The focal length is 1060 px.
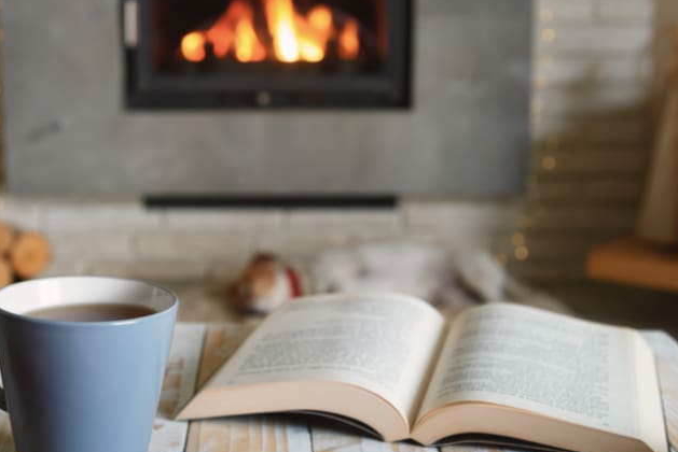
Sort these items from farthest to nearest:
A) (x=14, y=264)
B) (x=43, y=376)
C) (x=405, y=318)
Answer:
(x=14, y=264), (x=405, y=318), (x=43, y=376)

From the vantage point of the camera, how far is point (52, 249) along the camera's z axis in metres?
2.49

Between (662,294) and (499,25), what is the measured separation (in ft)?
2.56

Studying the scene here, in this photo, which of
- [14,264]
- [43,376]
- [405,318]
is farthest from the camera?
[14,264]

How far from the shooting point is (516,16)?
249cm

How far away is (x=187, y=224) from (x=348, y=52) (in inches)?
22.9

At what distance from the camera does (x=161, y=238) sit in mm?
2631

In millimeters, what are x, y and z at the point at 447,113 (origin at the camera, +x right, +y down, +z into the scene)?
(256, -266, 2531)

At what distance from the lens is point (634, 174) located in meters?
2.70

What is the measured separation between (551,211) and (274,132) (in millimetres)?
728

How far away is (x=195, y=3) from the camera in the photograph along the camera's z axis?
247 cm

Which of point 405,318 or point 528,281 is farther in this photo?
point 528,281

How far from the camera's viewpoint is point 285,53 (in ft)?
8.19

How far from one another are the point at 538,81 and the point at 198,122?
0.83m

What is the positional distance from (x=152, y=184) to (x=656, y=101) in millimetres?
1253

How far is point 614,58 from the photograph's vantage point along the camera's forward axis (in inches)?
103

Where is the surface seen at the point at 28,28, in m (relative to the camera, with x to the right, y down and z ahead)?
(-0.73, -0.46, 2.44)

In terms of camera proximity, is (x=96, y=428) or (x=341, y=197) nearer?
(x=96, y=428)

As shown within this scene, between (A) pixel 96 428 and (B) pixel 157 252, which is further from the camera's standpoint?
(B) pixel 157 252

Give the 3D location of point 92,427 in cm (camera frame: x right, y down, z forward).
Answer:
(-14, 11, 59)

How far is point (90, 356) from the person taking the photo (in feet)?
1.88

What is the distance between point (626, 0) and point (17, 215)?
158 cm

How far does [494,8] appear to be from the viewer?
97.9 inches
